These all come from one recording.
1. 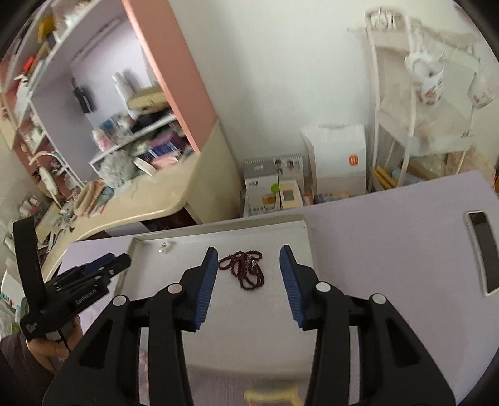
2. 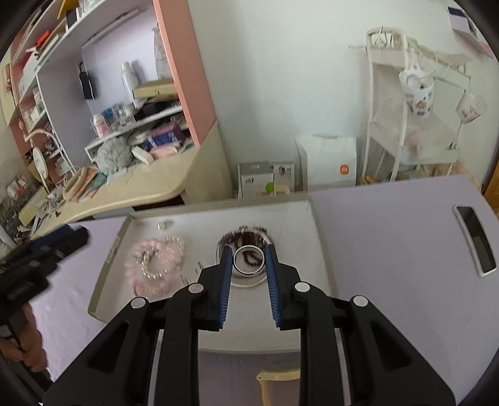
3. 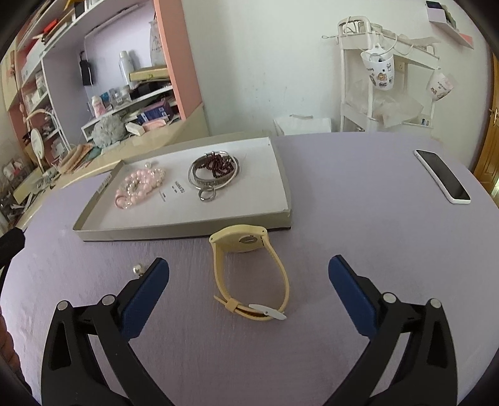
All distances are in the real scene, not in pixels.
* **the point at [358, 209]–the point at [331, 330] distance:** 5.2 inches
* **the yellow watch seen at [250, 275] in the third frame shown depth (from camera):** 6.1 inches
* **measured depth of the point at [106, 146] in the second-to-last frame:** 17.9 inches
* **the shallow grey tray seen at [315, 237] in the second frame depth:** 8.7 inches
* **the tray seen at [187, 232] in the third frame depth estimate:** 7.2 inches
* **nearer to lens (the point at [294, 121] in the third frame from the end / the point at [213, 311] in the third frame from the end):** the point at [213, 311] in the third frame from the end
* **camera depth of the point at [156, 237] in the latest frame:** 7.4 inches
